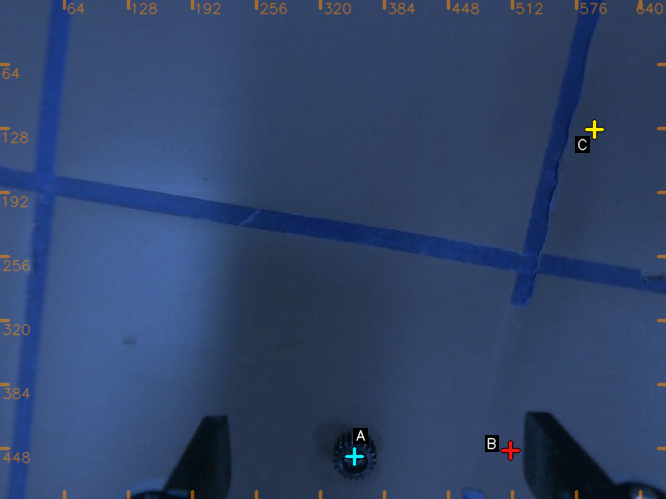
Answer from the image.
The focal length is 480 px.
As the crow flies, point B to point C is 16.2 centimeters.
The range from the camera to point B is 24.3 centimeters.
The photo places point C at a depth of 22.1 centimeters.
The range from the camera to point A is 24.3 centimeters.
